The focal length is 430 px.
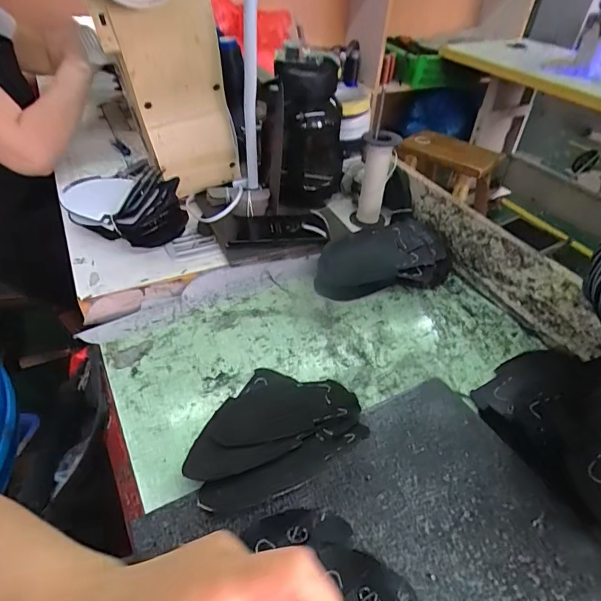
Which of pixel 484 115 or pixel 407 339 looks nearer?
pixel 407 339

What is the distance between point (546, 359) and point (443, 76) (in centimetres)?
150.3

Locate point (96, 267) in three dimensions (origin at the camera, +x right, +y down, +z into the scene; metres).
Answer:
(-0.289, -0.047, 0.607)

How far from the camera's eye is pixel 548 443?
405 millimetres

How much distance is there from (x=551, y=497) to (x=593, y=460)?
49 mm

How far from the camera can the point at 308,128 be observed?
0.644m

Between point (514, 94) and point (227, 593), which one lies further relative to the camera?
point (514, 94)

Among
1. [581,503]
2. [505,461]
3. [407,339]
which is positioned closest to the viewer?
[581,503]

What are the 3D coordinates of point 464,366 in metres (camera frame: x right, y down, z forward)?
(0.204, 0.082, 0.534)

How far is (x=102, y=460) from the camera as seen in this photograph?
498mm

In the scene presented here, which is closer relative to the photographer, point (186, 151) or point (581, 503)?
point (581, 503)

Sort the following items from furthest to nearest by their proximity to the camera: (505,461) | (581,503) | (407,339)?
(407,339) > (505,461) > (581,503)

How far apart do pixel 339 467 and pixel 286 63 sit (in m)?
0.522

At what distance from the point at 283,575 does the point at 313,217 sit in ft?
1.825

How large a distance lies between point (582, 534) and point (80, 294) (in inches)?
23.64

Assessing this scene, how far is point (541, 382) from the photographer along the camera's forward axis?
0.473m

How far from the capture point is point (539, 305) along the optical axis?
55.9 centimetres

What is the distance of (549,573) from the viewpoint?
340mm

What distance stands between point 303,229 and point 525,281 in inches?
12.46

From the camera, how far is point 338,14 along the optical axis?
1418 mm

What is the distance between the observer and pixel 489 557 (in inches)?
13.70

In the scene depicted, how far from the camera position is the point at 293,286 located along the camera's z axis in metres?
0.638

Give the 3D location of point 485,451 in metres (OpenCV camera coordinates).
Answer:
(0.181, 0.147, 0.419)
